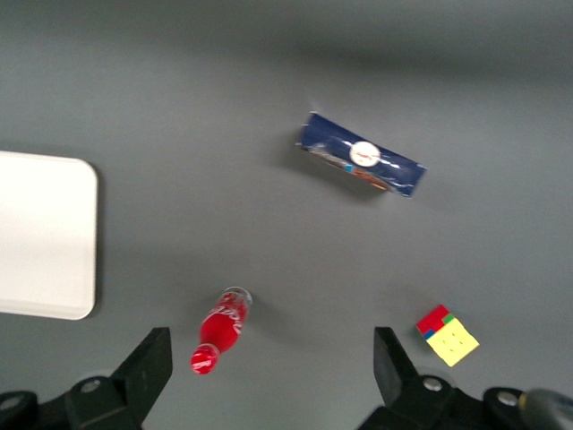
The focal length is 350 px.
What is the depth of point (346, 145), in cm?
41.2
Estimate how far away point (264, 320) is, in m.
0.576
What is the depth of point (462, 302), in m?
0.561
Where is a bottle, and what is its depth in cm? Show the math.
Location: (221, 327)
Edge pixels: (204, 319), (235, 341)
Span in pixels = √((235 − 204)² + (341 − 319)²) = 38 px
Real span ≈ 5.1 cm
Depth = focal length × real span / span in pixels = 350 × 5.1 / 38 = 47.0 cm
